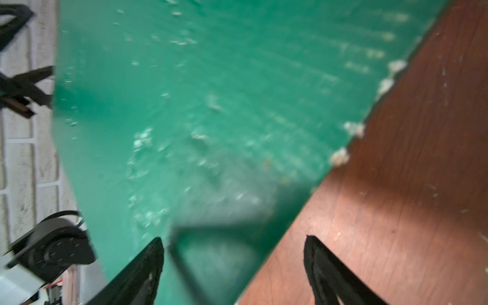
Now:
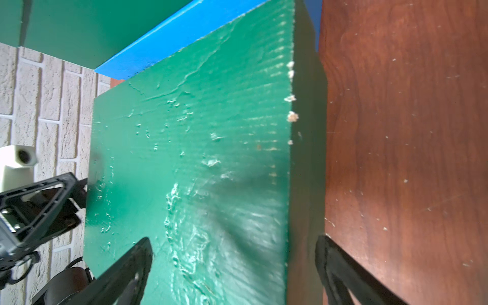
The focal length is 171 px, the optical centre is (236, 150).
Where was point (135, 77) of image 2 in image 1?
out of view
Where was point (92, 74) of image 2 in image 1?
out of view
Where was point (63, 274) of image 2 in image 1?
[49, 222]
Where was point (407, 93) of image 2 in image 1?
out of view
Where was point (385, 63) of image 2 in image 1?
out of view
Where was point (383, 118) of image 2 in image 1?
out of view
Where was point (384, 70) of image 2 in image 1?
out of view
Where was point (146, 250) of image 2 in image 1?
on the gripper
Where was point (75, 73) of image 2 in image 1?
out of view
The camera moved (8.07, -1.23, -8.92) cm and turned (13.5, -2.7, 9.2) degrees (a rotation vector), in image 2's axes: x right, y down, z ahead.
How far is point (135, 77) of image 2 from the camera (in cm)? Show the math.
Same point in image 1: out of view, so can't triangulate
Estimated depth ≈ 18.6 cm
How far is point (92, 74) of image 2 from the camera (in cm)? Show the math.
Same point in image 1: out of view, so can't triangulate
Estimated depth ≈ 63.2 cm
